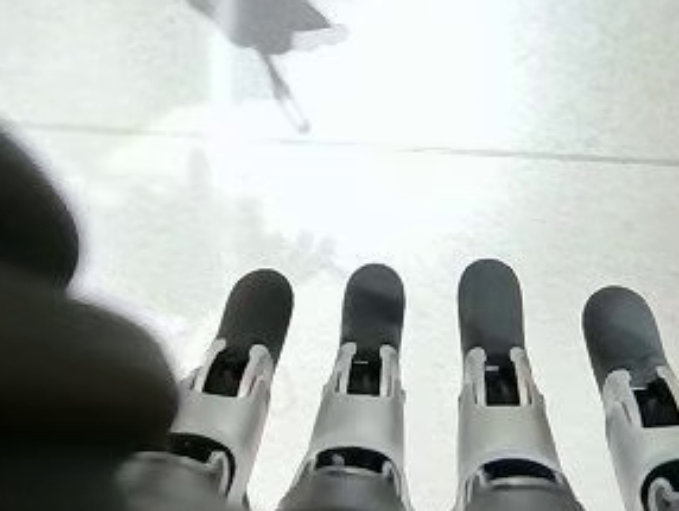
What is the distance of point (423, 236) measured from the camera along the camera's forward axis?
1.872 ft

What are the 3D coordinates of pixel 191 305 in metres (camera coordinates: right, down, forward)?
(-0.121, 0.041, 0.584)

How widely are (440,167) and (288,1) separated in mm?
167

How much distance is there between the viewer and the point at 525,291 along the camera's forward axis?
0.580 m

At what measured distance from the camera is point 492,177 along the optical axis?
559 mm

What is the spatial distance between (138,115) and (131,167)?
4.0 centimetres

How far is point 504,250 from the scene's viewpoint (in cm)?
57.3

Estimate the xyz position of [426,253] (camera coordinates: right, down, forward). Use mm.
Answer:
(71, -2, 573)

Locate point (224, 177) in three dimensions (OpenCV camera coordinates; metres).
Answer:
(-0.089, -0.061, 0.559)

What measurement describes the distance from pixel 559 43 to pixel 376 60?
0.138 m

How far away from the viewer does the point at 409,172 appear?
55.8cm

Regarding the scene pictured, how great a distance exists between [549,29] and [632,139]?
0.108 m

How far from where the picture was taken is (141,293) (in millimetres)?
581

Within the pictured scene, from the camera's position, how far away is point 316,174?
0.559m

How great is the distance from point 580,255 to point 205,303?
0.311 metres

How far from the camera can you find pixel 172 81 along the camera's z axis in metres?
0.543

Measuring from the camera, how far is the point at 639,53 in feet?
1.760
